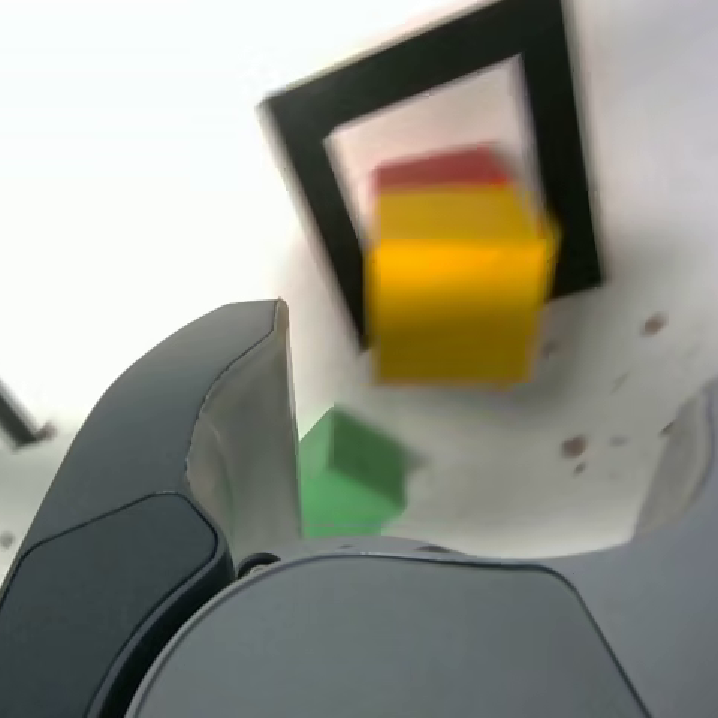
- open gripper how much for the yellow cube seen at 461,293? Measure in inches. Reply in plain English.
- The yellow cube seen at 461,293 has a width of 1.7in.
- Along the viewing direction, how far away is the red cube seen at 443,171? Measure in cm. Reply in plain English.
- Relative to the camera, the red cube seen at 443,171 sits at a depth of 18.3cm.
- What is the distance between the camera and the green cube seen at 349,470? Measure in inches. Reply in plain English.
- The z-distance from the camera to the green cube seen at 349,470 is 9.3in.
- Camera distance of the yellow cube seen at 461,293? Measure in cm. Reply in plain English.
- Measured from the camera, the yellow cube seen at 461,293 is 13.9cm away.
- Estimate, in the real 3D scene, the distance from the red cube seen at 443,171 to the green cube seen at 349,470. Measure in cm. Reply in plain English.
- The red cube seen at 443,171 and the green cube seen at 349,470 are 11.9cm apart.
